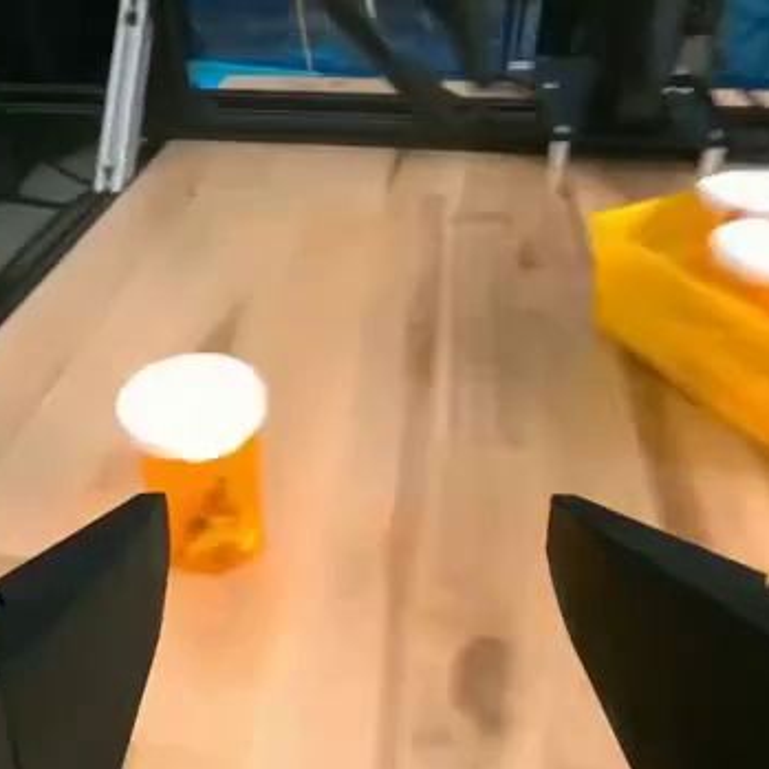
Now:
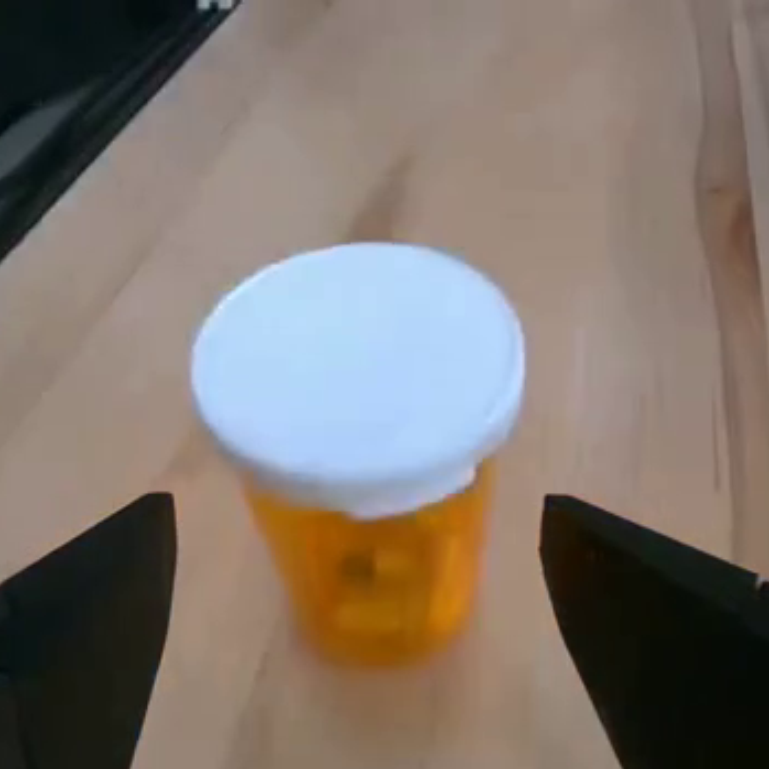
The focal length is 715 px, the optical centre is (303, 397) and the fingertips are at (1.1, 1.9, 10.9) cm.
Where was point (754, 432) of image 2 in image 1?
[414, 456]
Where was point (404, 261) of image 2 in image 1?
[221, 362]
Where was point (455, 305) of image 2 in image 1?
[239, 386]
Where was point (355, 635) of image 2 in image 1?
[198, 551]
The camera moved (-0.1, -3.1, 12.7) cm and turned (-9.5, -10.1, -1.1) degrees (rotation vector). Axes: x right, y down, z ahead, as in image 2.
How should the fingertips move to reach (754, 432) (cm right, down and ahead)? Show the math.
Same point in image 1: (414, 456)
Lens distortion: small
With the camera's turn undone = (414, 456) rotated by (9.5, 10.1, 1.1) degrees = (548, 340)
Disparity in x = 548 - 754 = -206 px
Pixels from centre = 548 - 303 = 245 px
Depth = (focal length · move right - pixels from centre · move ahead) / disparity = (715 · (-0.1) - 245 · 12.7) / (-206) = (-71.5 - 3111.5) / (-206) = -3183 / (-206) = 15.5 cm
Right of the camera = (x - centre x) · depth / focal length = (754 - 303) · 15.5 / 715 = 9.8 cm
Down from the camera = (y - centre y) · depth / focal length = (432 - 397) · 15.5 / 715 = 0.8 cm
Offset = (right, down, depth) - fingertips = (9.8, 0.8, 15.5) - (1.1, 1.9, 10.9) = (8.7, -1.1, 4.6) cm
Would closing now pinch that exact spot? no
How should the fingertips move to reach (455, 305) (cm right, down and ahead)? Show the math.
Same point in image 1: (239, 386)
Lens distortion: small
With the camera's turn undone = (239, 386) rotated by (9.5, 10.1, 1.1) degrees = (367, 266)
Disparity in x = 367 - 455 = -88 px
Pixels from centre = 367 - 303 = 64 px
Depth = (focal length · move right - pixels from centre · move ahead) / disparity = (715 · (-0.1) - 64 · 12.7) / (-88) = (-71.5 - 812.8) / (-88) = -884.3 / (-88) = 10.0 cm
Right of the camera = (x - centre x) · depth / focal length = (455 - 303) · 10.0 / 715 = 2.1 cm
Down from the camera = (y - centre y) · depth / focal length = (305 - 397) · 10.0 / 715 = -1.3 cm
Offset = (right, down, depth) - fingertips = (2.1, -1.3, 10.0) - (1.1, 1.9, 10.9) = (1.0, -3.2, -0.9) cm
Would closing now pinch that exact spot? no
